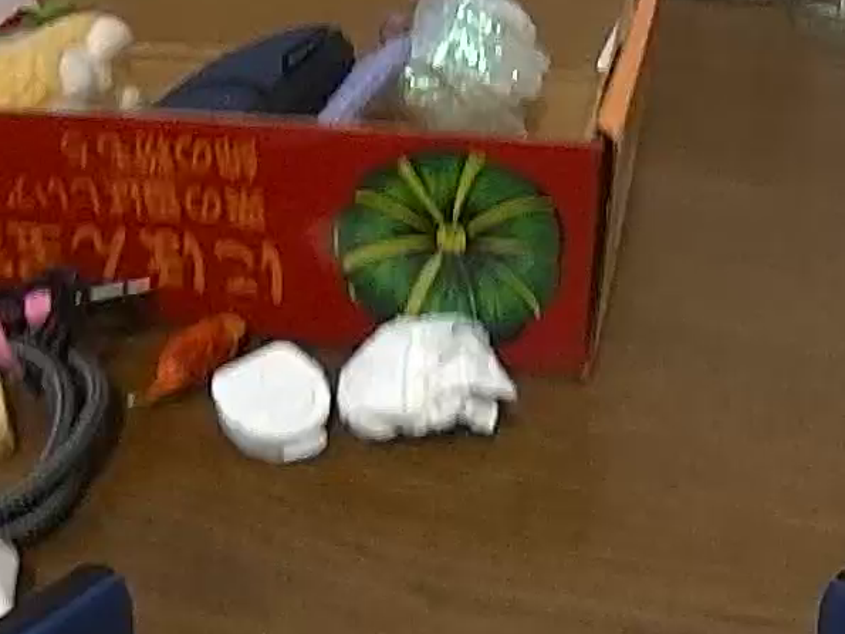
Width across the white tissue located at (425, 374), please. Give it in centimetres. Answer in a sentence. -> In reality, the white tissue located at (425, 374) is 4.3 cm wide.
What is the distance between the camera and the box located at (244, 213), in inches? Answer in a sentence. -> The estimated depth of the box located at (244, 213) from the camera is 10.9 in.
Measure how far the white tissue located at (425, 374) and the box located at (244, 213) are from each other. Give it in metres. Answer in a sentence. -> The Euclidean distance from the white tissue located at (425, 374) to the box located at (244, 213) measures 0.067 m.
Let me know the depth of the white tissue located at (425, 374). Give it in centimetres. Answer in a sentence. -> In camera coordinates, the white tissue located at (425, 374) has a depth of 26.1 cm.
